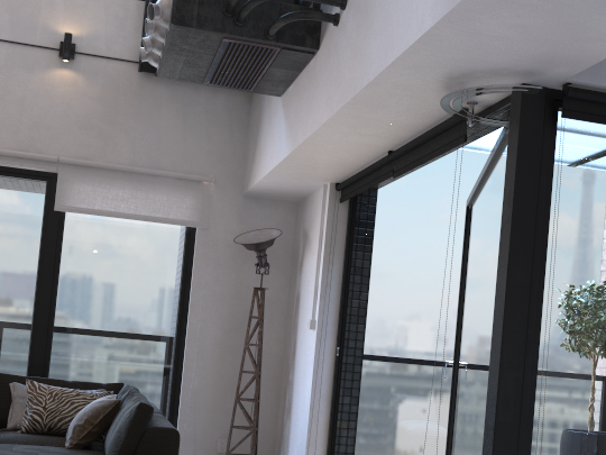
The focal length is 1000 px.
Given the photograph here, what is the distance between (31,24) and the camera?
6.90m

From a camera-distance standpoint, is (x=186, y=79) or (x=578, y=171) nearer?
(x=578, y=171)

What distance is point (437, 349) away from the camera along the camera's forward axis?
43670mm

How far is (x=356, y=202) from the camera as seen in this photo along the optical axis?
6204 millimetres

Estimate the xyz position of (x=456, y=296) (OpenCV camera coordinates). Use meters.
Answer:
(6.81, 3.04, 43.87)

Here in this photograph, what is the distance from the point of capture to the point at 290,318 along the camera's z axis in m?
6.93

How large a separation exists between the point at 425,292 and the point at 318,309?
38.4 m

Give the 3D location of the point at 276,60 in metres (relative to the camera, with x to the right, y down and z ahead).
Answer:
(-0.13, -0.85, 5.17)

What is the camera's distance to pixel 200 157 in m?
7.05

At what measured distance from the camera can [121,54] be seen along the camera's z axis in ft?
23.0

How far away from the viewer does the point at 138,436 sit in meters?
4.61

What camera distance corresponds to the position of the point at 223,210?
7.04 metres

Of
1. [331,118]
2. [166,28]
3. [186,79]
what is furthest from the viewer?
[186,79]

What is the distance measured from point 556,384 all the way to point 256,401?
3.26 meters

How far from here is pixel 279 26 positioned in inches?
186

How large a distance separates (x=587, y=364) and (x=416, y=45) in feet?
4.43

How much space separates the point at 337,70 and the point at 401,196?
40.6 m

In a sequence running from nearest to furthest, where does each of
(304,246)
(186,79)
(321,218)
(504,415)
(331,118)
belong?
1. (504,415)
2. (331,118)
3. (186,79)
4. (321,218)
5. (304,246)

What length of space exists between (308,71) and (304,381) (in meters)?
2.06

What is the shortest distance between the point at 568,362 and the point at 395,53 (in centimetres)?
131

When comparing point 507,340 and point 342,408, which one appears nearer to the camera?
point 507,340

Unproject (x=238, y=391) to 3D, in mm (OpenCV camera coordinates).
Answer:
(-437, 1108, 6700)

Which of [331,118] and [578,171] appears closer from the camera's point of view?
[578,171]
